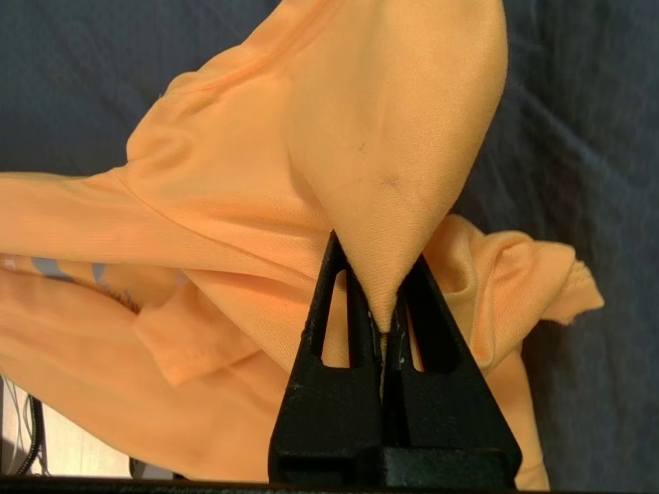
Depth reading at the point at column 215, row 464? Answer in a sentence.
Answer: The picture puts the point at column 215, row 464 at a depth of 0.236 m.
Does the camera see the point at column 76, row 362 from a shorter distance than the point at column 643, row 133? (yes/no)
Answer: No
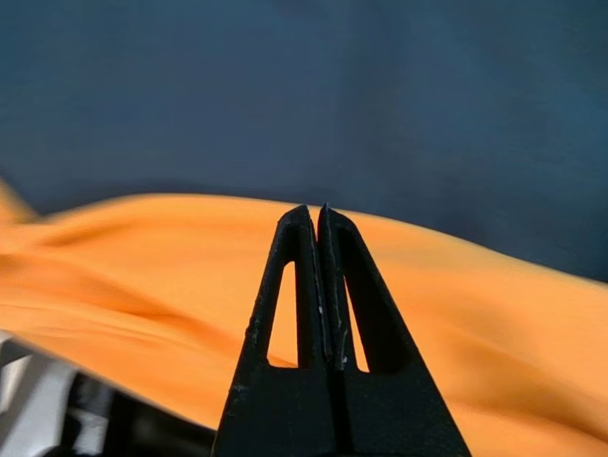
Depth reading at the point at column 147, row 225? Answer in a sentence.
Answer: The picture puts the point at column 147, row 225 at a depth of 0.224 m.
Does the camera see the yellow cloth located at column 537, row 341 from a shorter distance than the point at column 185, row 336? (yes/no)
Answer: Yes
